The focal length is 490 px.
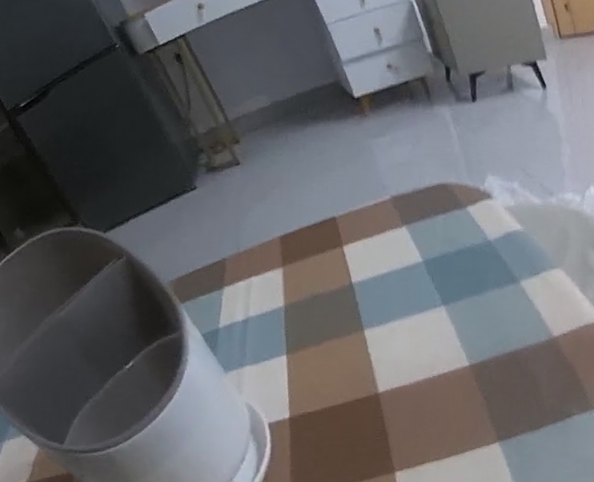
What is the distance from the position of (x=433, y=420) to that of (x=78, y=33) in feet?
5.615

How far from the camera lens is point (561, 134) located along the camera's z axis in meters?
1.271

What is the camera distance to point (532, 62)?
1.564m

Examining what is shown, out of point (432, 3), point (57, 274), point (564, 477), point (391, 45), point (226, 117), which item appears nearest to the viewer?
point (564, 477)

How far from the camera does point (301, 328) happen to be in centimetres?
38.6

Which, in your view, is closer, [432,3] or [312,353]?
[312,353]

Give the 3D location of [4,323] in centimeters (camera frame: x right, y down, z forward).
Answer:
(-16.4, 3.9, 24.0)

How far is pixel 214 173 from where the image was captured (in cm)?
193.3

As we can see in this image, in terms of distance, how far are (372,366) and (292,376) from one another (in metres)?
0.060

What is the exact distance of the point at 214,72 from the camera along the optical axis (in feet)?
7.150

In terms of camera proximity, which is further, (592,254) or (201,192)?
(201,192)

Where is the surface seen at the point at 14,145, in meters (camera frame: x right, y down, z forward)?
(-1.114, -0.448, 1.746)

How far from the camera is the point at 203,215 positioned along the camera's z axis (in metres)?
1.625

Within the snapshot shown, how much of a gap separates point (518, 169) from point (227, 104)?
146.4 centimetres

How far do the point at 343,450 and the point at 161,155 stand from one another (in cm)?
166.9

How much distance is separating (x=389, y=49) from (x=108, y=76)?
1005 mm

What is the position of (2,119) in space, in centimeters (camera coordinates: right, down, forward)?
(-113.5, -55.1, 168.4)

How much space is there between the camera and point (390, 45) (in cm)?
173.5

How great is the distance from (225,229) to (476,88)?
1.121m

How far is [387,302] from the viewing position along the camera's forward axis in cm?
37.5

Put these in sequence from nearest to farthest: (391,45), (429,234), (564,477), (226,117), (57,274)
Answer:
(564,477) < (57,274) < (429,234) < (391,45) < (226,117)

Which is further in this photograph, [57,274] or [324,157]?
[324,157]

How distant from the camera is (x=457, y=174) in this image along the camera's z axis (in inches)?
49.31
